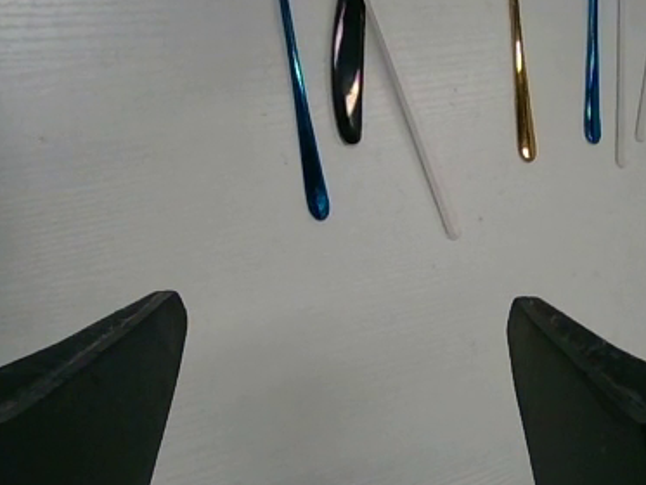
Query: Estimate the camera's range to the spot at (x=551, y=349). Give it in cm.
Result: 11.3 cm
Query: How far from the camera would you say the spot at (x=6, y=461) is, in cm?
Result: 8.2 cm
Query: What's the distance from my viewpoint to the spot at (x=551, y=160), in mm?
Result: 395 mm
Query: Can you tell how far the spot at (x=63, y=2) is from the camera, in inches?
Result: 12.0 in
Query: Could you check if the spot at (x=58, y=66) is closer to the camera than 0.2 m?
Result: no
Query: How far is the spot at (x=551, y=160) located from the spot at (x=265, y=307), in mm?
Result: 190 mm
